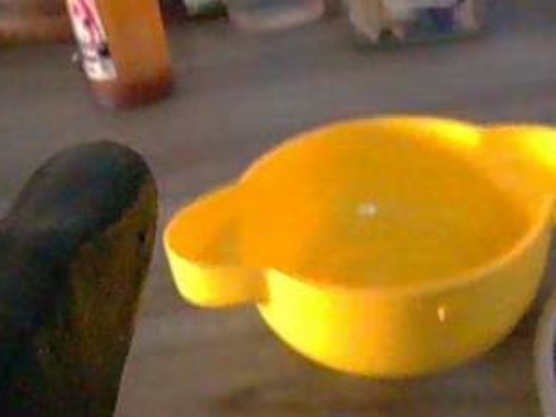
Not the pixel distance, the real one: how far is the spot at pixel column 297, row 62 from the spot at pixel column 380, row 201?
About 22.7 centimetres.
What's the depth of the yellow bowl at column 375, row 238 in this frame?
About 28.1 centimetres.
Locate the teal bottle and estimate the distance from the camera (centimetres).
Not in this picture.
